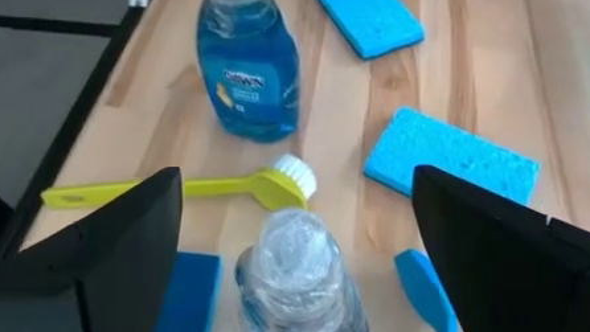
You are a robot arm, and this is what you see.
<question>To widen the gap between the blue-liquid bottle at pixel (248, 53) and the blue rectangular sponge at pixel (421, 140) by moving only the blue-liquid bottle at pixel (248, 53), should it be shoved left or right in the image?</question>
<answer>Left</answer>
<question>Is pulling the blue-liquid bottle at pixel (248, 53) to the left in the photo a way to move it away from the blue rectangular sponge?</question>
<answer>Yes</answer>
<question>Which of the blue-liquid bottle at pixel (248, 53) or the blue rectangular sponge sits with a smaller gap to the image's lower border?</question>
<answer>The blue rectangular sponge</answer>
<question>Rejecting the object shown higher in the frame, which of the blue rectangular sponge or the blue-liquid bottle at pixel (248, 53) would be chosen?</question>
<answer>The blue rectangular sponge</answer>
